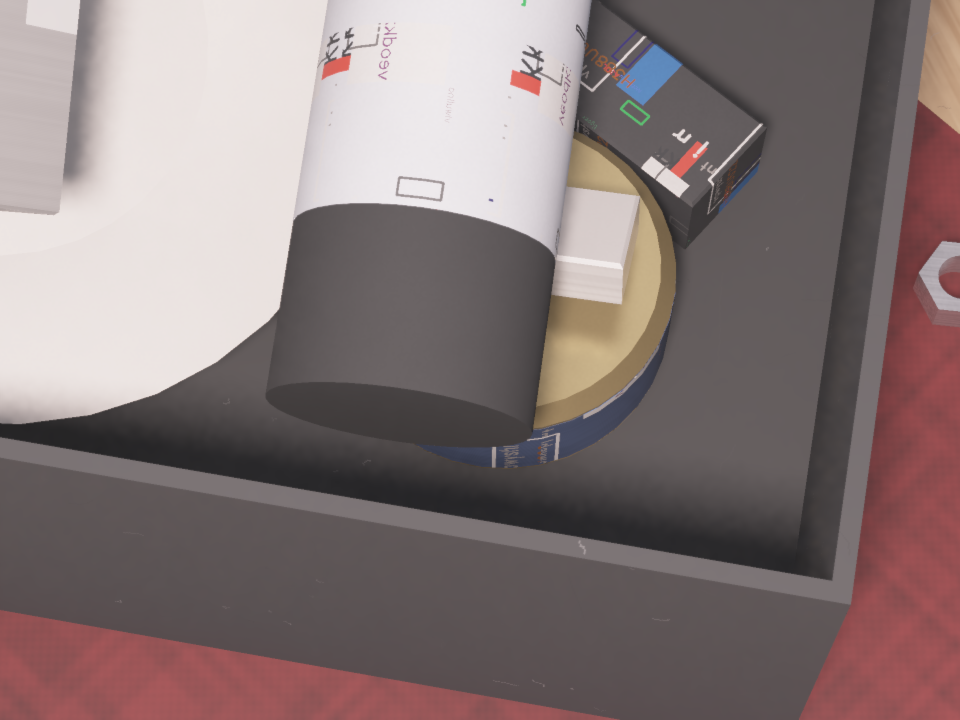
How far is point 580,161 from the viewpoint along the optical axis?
2.127ft

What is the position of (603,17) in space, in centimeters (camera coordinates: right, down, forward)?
(3.2, -8.9, 67.3)

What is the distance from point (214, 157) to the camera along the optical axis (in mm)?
651

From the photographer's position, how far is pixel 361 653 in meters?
0.620

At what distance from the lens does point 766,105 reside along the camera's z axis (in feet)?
2.275

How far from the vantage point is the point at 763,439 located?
2.157 ft

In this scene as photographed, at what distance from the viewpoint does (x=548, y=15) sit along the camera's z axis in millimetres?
577

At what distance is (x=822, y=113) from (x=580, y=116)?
0.073 metres

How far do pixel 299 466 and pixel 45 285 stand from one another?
0.258 feet

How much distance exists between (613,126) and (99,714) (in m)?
0.195

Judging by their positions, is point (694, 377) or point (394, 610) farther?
point (694, 377)

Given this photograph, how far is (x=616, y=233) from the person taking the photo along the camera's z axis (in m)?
0.617

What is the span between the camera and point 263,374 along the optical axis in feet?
2.179

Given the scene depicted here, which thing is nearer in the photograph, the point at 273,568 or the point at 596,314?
the point at 273,568

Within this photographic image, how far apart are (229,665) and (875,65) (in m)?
0.221

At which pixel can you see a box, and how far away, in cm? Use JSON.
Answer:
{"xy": [665, 124], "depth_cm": 66.1}

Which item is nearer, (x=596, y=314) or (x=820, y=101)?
(x=596, y=314)

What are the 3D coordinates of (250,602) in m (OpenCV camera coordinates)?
(-0.053, 0.056, 0.597)
